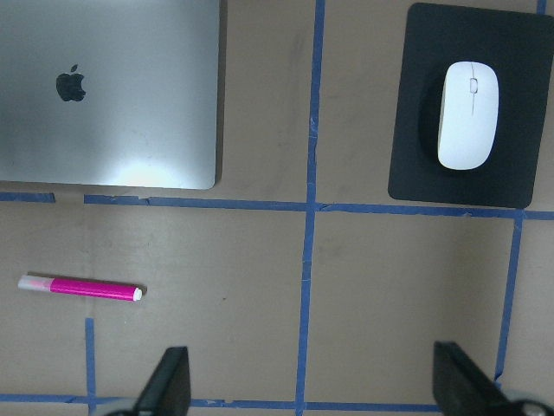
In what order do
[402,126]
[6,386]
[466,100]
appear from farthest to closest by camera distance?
1. [6,386]
2. [402,126]
3. [466,100]

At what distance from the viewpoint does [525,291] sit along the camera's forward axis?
1.536 feet

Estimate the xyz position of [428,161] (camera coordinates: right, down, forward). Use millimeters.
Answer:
(165, -51, 444)

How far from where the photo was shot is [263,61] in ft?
1.397

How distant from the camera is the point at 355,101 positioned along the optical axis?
43.4cm

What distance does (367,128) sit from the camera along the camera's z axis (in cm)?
43.8

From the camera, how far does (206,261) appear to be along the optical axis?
455mm

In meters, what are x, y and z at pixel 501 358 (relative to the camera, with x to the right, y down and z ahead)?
(0.266, 0.180, 0.480)

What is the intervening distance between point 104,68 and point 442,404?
423 millimetres

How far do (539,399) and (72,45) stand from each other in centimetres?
67.0

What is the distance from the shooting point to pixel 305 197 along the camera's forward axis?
44.7 centimetres

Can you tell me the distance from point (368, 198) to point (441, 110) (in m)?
0.119

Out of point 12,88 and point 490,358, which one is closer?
point 12,88

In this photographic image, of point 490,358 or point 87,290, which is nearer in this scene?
point 87,290

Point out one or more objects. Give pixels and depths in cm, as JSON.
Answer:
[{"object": "mouse", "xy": [468, 114], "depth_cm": 41.2}]

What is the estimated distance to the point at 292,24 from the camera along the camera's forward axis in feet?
1.382

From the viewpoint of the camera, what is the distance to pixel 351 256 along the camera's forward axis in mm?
458

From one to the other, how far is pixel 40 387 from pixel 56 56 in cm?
37.6
